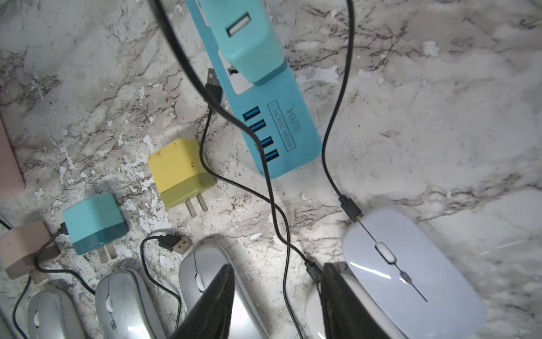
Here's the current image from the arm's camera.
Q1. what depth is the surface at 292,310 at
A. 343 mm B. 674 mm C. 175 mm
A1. C. 175 mm

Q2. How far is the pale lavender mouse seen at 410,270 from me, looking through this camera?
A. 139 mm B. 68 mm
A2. A. 139 mm

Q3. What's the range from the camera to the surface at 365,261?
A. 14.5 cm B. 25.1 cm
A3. A. 14.5 cm

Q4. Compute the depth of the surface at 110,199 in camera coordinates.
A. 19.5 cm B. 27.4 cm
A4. A. 19.5 cm

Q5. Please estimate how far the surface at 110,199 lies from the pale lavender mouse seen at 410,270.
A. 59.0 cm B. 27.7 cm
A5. B. 27.7 cm

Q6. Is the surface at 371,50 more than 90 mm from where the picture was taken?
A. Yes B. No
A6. A. Yes

